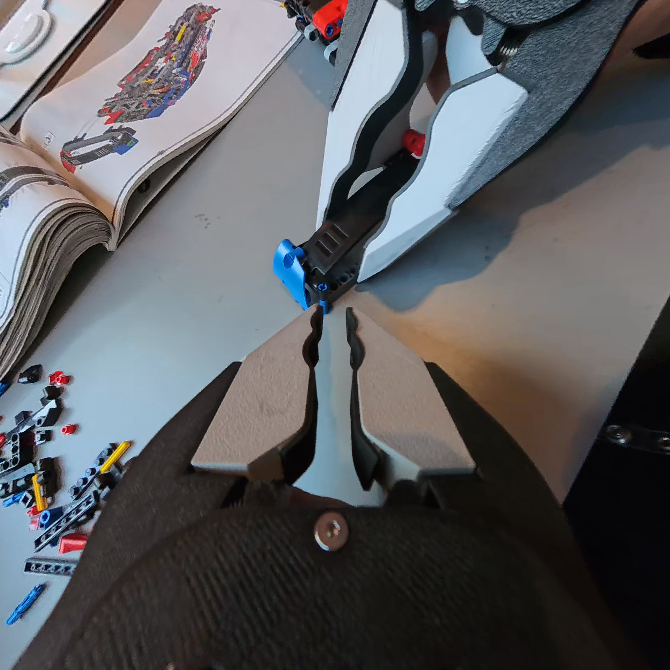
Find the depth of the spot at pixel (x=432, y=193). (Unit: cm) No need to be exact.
12 cm

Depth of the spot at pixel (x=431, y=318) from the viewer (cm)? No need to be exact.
16 cm

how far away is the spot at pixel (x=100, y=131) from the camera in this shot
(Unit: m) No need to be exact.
0.25 m

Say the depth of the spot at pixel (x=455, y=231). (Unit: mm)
170 mm

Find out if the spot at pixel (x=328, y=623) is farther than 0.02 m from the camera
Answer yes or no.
yes

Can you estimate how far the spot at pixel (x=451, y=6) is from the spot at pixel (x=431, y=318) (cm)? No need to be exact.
13 cm

